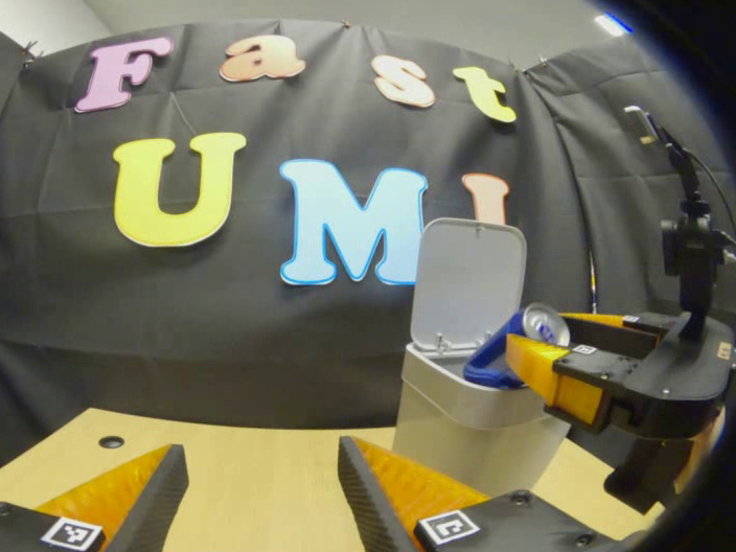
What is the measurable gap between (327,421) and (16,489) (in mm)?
713

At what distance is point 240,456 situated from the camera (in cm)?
55.5

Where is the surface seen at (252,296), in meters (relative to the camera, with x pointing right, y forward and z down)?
(-0.251, 0.696, 0.050)

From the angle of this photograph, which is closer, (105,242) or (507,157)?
(105,242)

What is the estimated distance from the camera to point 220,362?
2.206ft

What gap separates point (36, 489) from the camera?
22.9 cm

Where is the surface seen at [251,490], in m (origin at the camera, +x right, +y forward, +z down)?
(-0.168, 0.446, 0.428)

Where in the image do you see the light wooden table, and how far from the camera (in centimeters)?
[257,542], 31.5 centimeters

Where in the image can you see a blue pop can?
[489, 360]

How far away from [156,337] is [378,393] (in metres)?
0.554

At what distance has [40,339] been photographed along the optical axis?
532 millimetres

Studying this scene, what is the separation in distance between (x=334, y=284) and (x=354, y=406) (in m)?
0.334

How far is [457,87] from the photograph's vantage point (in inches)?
34.90

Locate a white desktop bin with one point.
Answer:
[477, 442]

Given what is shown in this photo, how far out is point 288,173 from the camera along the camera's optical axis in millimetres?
727

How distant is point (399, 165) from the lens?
817 mm

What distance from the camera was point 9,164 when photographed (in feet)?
1.620

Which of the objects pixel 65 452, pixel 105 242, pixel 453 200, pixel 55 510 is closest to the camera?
pixel 55 510

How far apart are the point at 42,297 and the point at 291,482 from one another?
0.790 metres

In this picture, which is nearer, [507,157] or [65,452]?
[65,452]
